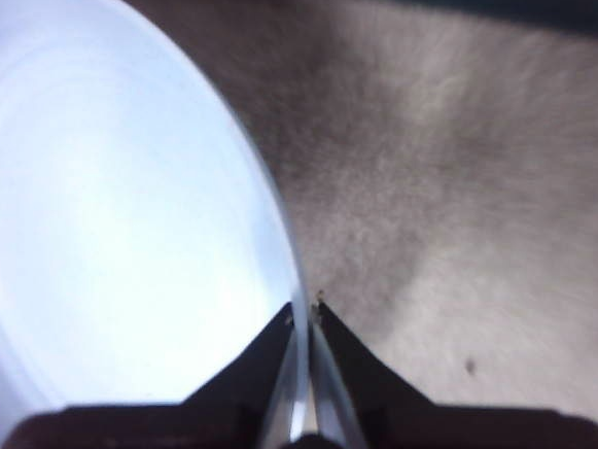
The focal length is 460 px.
Could you estimate how far the round pale-blue plate near (111,215) is from the camera?
The round pale-blue plate near (111,215) sits about 7 inches away.

Which is closer to the camera if you compare pixel (534,182) and pixel (99,243)?
Going with pixel (534,182).

how far away is pixel (192,288) from the camera in this shot
Around 7 inches.

